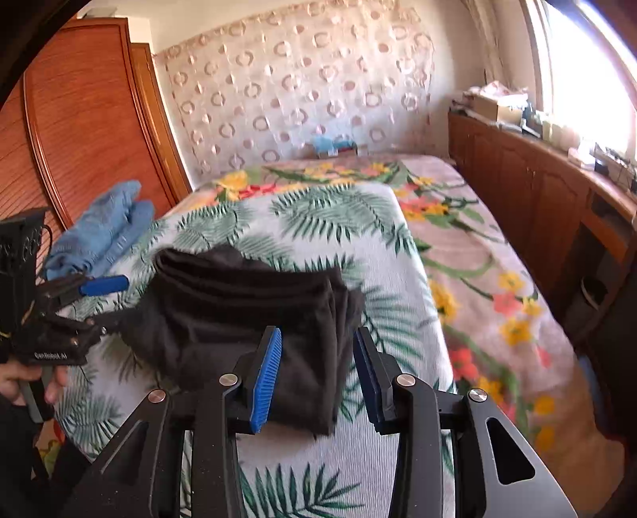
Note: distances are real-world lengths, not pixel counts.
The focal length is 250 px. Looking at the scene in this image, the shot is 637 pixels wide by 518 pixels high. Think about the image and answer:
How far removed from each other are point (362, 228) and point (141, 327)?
0.781 ft

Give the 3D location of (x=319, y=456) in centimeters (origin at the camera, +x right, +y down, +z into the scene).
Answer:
(0.0, 10.3, 11.5)

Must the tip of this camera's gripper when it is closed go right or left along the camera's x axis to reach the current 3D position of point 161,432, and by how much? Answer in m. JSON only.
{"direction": "left", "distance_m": 0.045}

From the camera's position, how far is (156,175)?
3.203 feet

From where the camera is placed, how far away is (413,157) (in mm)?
1094

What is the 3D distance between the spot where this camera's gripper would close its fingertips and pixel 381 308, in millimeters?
77

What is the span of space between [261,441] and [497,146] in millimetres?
1537

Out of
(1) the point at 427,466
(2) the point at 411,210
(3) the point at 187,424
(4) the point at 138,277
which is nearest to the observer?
(1) the point at 427,466

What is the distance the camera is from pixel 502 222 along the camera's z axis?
107.5 cm

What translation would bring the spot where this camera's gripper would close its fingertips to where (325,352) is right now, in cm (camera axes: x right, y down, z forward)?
(0.3, 1.2, 2.1)

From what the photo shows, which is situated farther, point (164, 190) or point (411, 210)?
point (164, 190)

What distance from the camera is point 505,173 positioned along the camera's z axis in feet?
3.17

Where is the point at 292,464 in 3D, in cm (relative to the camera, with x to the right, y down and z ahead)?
(-1.5, 10.9, 11.3)

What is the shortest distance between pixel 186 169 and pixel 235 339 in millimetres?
2264

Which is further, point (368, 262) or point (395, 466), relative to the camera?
point (368, 262)

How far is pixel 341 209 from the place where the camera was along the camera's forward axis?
1.022 ft

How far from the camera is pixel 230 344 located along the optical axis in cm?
16.5

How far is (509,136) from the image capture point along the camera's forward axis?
0.84 m

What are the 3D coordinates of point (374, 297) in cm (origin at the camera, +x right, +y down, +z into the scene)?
(4.5, 1.8, 19.8)

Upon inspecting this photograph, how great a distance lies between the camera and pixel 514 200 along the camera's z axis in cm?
93.4

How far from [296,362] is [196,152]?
219.7cm

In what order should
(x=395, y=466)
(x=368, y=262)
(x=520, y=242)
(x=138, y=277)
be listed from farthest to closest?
(x=520, y=242), (x=138, y=277), (x=368, y=262), (x=395, y=466)

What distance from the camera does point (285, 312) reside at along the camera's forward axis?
17.2 centimetres

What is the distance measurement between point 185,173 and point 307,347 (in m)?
2.32

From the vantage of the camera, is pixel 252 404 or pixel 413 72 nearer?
pixel 252 404

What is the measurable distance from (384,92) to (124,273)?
1817 millimetres

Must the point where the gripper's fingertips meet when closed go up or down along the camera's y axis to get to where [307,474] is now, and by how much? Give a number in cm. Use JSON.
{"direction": "down", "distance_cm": 7.6}
